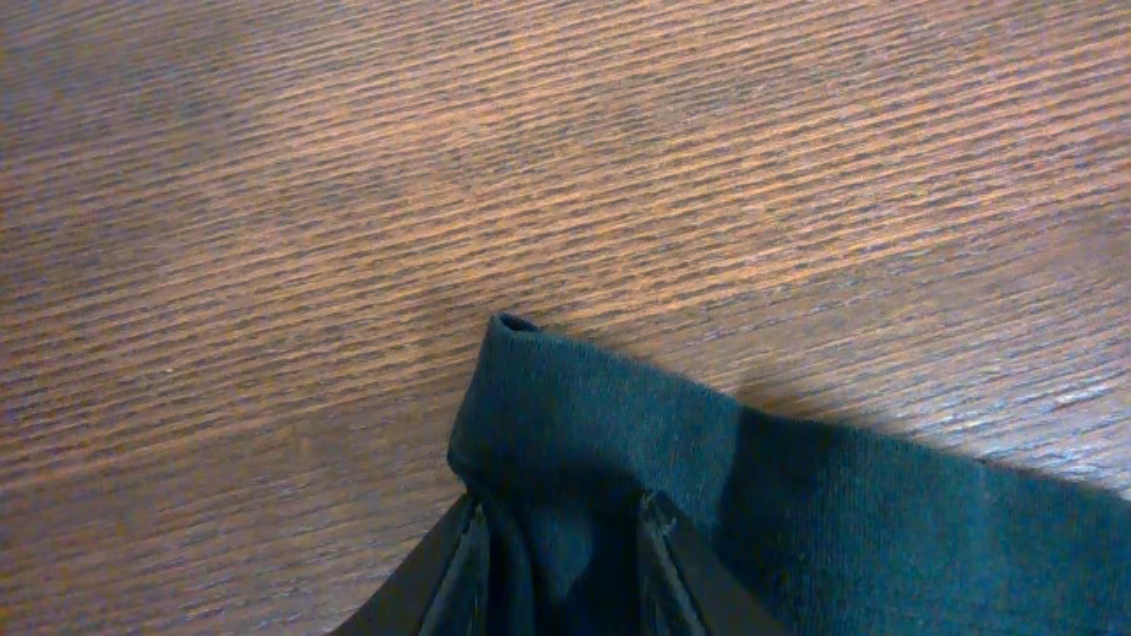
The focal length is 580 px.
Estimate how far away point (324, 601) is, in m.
0.100
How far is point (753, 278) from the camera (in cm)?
10.3
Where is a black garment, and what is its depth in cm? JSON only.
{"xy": [877, 537], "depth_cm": 9.4}
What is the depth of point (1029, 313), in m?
0.100
